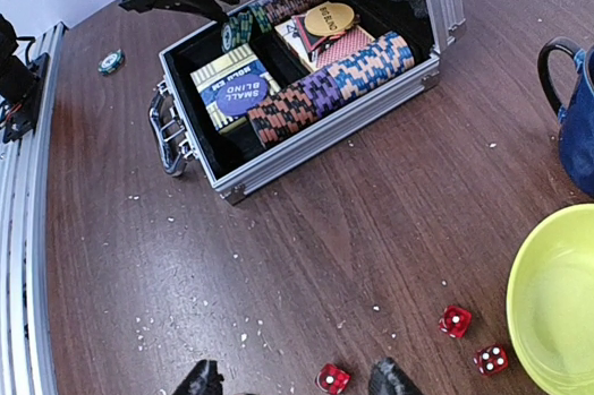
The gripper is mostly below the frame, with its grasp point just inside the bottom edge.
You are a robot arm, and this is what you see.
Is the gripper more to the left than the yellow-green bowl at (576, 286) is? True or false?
true

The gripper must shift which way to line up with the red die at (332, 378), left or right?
right

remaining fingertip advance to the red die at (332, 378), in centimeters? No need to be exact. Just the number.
7

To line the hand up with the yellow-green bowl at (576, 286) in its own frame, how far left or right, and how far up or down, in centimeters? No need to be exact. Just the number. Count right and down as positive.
(18, 5)

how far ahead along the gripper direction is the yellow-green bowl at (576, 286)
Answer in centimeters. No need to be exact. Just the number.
8

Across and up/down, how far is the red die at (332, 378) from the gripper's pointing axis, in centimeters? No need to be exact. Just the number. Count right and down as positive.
(2, 11)

